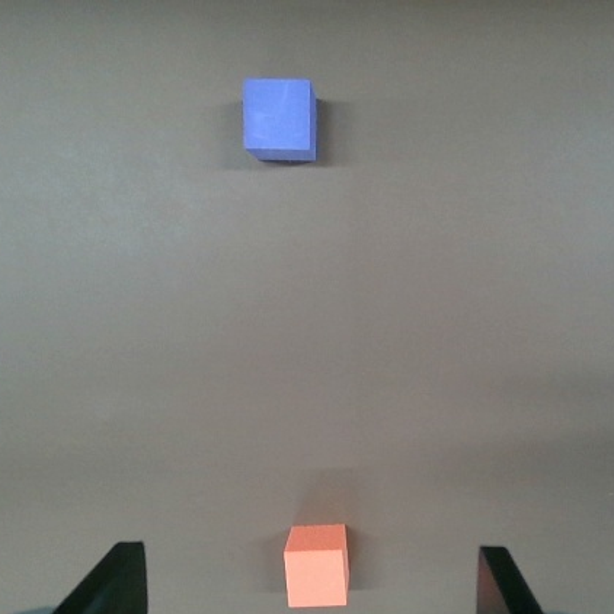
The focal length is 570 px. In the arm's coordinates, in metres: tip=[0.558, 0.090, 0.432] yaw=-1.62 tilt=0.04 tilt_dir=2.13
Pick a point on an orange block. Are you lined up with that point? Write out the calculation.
Orange block: pixel (316, 549)
Where the gripper would land: (354, 350)
Offset right in the picture ≈ -0.040 m
Offset up in the picture ≈ -0.202 m
Picture right, in the arm's axes = (cos(yaw), sin(yaw)) = (cos(-1.62), sin(-1.62)) = (-0.049, -0.999)
Picture up, in the arm's axes = (-sin(yaw), cos(yaw)) = (0.999, -0.049)
Move = offset right · picture right + offset up · picture up = -0.040 · (-0.049, -0.999) + (-0.202) · (0.999, -0.049) = (-0.200, 0.050) m
Goal = tip + move = (0.558, 0.090) + (-0.200, 0.050) = (0.358, 0.140) m
Length of the move = √((-0.200)² + 0.050²) = 0.206 m
Lined up (within 0.02 m)? 0.206 ≥ 0.02, so no
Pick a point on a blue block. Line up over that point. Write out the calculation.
Blue block: pixel (278, 102)
Where the gripper would land: (354, 350)
Offset right in the picture ≈ -0.062 m
Offset up in the picture ≈ 0.229 m
Picture right, in the arm's axes = (cos(yaw), sin(yaw)) = (cos(-1.62), sin(-1.62)) = (-0.049, -0.999)
Picture up, in the arm's axes = (-sin(yaw), cos(yaw)) = (0.999, -0.049)
Move = offset right · picture right + offset up · picture up = -0.062 · (-0.049, -0.999) + 0.229 · (0.999, -0.049) = (0.232, 0.051) m
Goal = tip + move = (0.558, 0.090) + (0.232, 0.051) = (0.790, 0.141) m
Length of the move = √(0.232² + 0.051²) = 0.238 m
Lined up already (within 0.02 m)? 0.238 ≥ 0.02, so no
